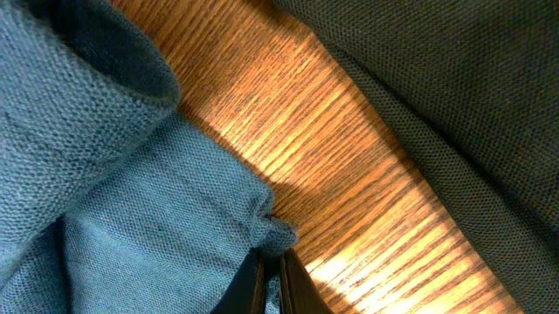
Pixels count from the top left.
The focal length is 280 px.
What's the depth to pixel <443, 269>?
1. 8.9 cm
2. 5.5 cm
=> 1
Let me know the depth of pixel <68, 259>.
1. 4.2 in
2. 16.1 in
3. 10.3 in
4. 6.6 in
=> 1
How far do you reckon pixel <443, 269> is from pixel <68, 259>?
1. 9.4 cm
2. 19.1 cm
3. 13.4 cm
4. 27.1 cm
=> 3
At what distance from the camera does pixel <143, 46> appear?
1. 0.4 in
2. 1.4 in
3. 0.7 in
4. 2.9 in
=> 4
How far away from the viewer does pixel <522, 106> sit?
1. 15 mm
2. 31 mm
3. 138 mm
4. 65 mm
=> 4
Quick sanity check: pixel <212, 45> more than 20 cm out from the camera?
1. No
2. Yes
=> 1
